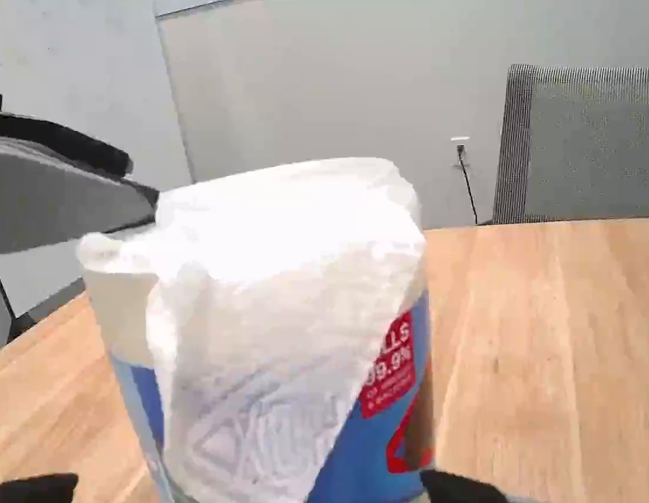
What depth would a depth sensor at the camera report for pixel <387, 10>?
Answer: Depth: 2.341 m.
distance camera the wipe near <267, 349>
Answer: Maybe 0.125 m.
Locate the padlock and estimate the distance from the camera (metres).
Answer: I don't see a padlock.
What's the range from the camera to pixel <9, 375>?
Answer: 0.542 m from the camera.
